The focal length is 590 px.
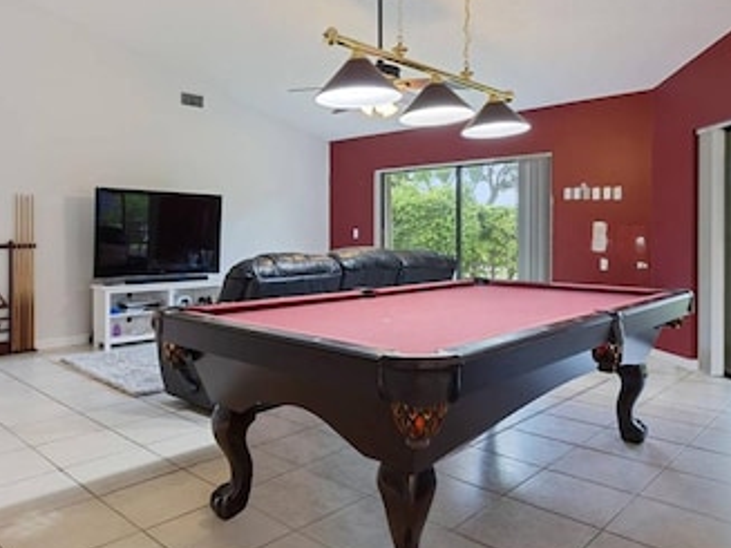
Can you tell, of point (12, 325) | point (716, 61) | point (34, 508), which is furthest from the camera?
point (12, 325)

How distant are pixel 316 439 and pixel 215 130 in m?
4.99

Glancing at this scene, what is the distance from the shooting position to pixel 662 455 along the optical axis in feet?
10.7

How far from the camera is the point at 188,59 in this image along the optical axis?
256 inches

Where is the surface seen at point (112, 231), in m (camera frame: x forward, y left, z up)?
(6.05, 2.65, 0.46)

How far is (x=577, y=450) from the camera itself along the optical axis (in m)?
3.34

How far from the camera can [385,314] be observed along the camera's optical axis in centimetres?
276

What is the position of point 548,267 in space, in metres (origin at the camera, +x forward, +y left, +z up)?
(6.73, -2.03, 0.10)

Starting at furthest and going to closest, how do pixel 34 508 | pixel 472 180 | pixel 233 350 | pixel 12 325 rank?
pixel 472 180 > pixel 12 325 > pixel 34 508 > pixel 233 350

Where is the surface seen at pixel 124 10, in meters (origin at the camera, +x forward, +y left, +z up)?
(5.47, 2.35, 2.57)

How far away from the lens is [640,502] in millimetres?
2716

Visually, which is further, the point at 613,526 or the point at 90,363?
the point at 90,363

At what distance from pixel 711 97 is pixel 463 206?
3308mm

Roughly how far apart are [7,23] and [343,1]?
3.35 m

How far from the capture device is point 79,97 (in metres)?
5.98

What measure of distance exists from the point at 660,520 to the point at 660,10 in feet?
11.6

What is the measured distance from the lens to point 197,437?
11.2 ft

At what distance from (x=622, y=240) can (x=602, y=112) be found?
4.31 ft

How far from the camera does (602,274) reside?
615 cm

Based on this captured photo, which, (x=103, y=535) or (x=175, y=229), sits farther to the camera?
(x=175, y=229)

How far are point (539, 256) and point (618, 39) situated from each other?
109 inches

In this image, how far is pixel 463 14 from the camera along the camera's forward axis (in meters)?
4.65

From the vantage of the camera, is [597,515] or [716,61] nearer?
[597,515]
